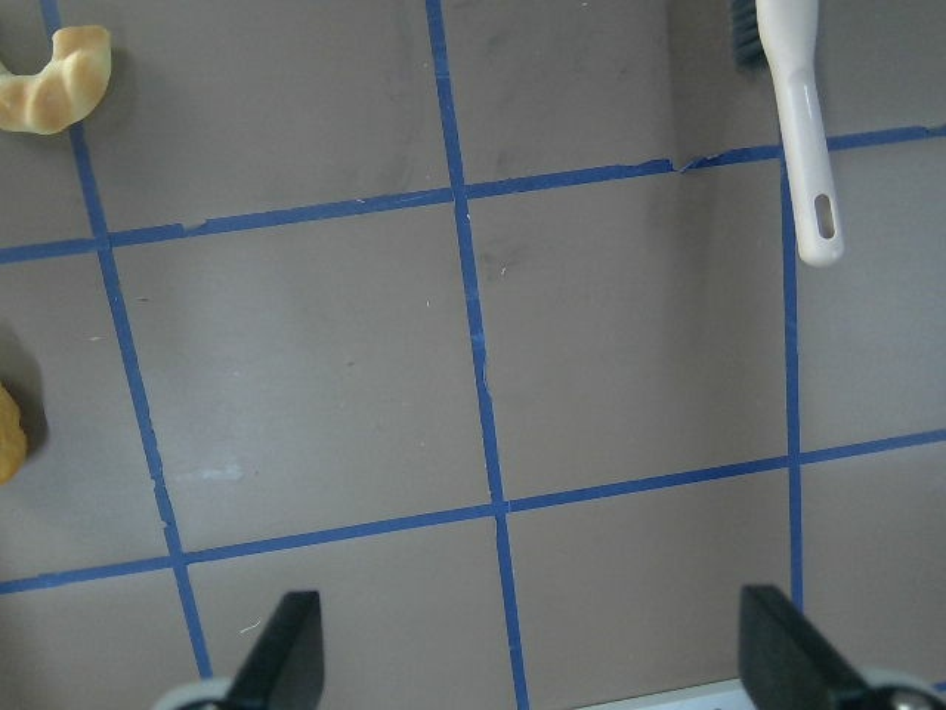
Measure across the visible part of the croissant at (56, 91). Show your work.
Physical span ≈ 6.2 cm
Opposite edges: (56, 30), (56, 133)
Apparent span = 133 - 30 = 103 px
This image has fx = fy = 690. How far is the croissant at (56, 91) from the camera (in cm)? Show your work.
Depth = focal length × physical span / apparent span = 690 × 6.2 / 103 = 41.5 cm
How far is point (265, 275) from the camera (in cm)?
47.6
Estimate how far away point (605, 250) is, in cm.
49.3
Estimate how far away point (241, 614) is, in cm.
52.9
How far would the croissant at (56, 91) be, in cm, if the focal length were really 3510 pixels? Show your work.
Depth = focal length × physical span / apparent span = 3510 × 6.2 / 103 = 211.3 cm
